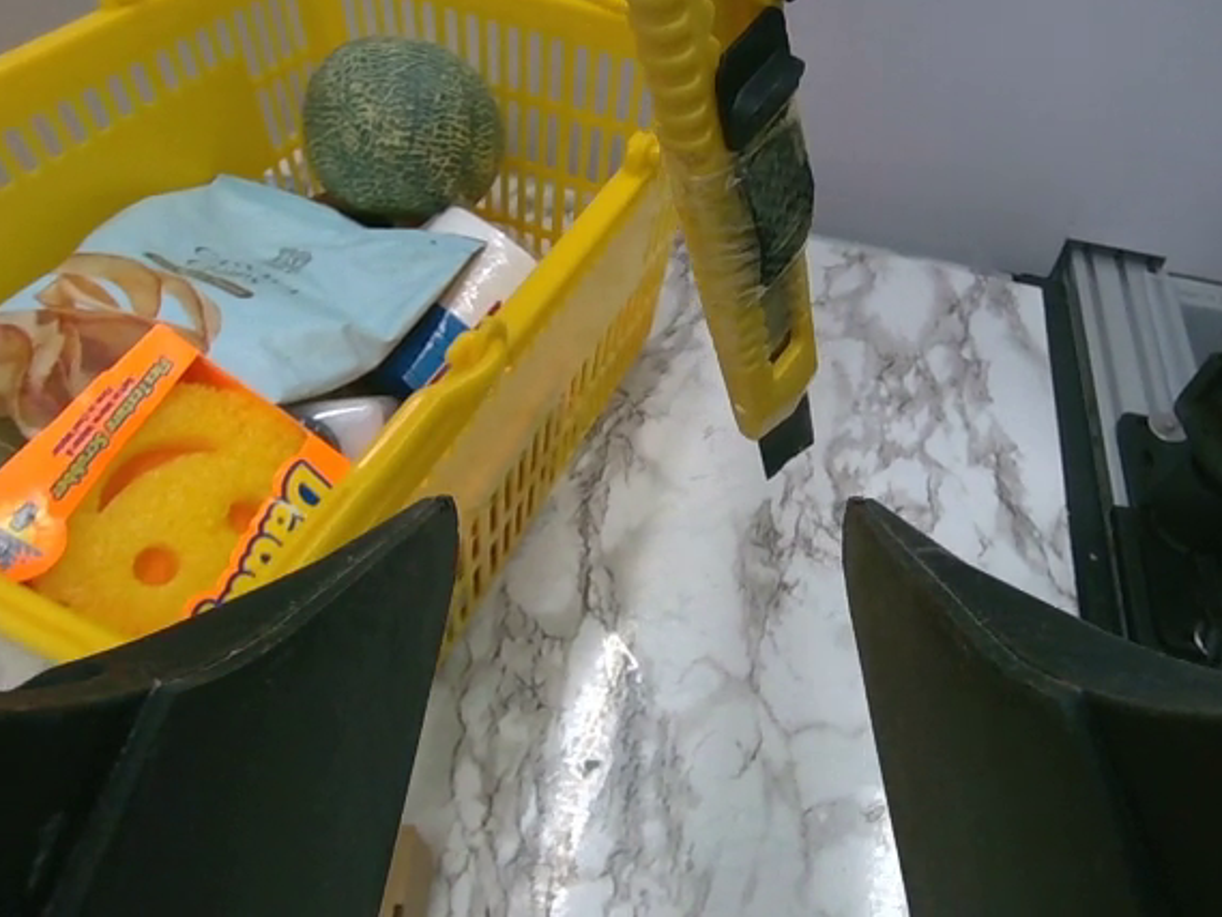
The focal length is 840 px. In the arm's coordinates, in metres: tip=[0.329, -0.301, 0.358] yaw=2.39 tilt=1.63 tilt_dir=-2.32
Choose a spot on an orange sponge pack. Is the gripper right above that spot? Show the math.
Orange sponge pack: at (157, 497)
Where the gripper would land: (646, 517)
Error right in the picture ≈ -0.175 m
Error up in the picture ≈ 0.099 m
Picture right, in the arm's axes = (cos(yaw), sin(yaw)) = (cos(2.39), sin(2.39)) = (-0.731, 0.683)
Picture up, in the arm's axes = (-sin(yaw), cos(yaw)) = (-0.683, -0.731)
Move = error right × picture right + error up × picture up = -0.175 × (-0.731, 0.683) + 0.099 × (-0.683, -0.731) = (0.060, -0.192) m
Goal = tip + move = (0.329, -0.301) + (0.060, -0.192) = (0.389, -0.493) m
Distance to move = √(0.060² + (-0.192)²) = 0.201 m
Lined up (within 0.02 m)? 0.201 ≥ 0.02, so no
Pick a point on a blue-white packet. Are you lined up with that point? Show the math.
Blue-white packet: at (297, 295)
Where the gripper would land: (646, 517)
Error right in the picture ≈ -0.180 m
Error up in the picture ≈ 0.256 m
Picture right, in the arm's axes = (cos(yaw), sin(yaw)) = (cos(2.39), sin(2.39)) = (-0.731, 0.683)
Picture up, in the arm's axes = (-sin(yaw), cos(yaw)) = (-0.683, -0.731)
Move = error right × picture right + error up × picture up = -0.180 × (-0.731, 0.683) + 0.256 × (-0.683, -0.731) = (-0.043, -0.310) m
Goal = tip + move = (0.329, -0.301) + (-0.043, -0.310) = (0.286, -0.611) m
Distance to move = √((-0.043)² + (-0.310)²) = 0.313 m
Lined up (within 0.02 m)? 0.313 ≥ 0.02, so no
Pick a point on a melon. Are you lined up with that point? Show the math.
Melon: at (402, 117)
Where the gripper would land: (646, 517)
Error right in the picture ≈ -0.143 m
Error up in the picture ≈ 0.366 m
Picture right, in the arm's axes = (cos(yaw), sin(yaw)) = (cos(2.39), sin(2.39)) = (-0.731, 0.683)
Picture up, in the arm's axes = (-sin(yaw), cos(yaw)) = (-0.683, -0.731)
Move = error right × picture right + error up × picture up = -0.143 × (-0.731, 0.683) + 0.366 × (-0.683, -0.731) = (-0.145, -0.365) m
Goal = tip + move = (0.329, -0.301) + (-0.145, -0.365) = (0.184, -0.666) m
Distance to move = √((-0.145)² + (-0.365)²) = 0.393 m
Lined up (within 0.02 m)? 0.393 ≥ 0.02, so no
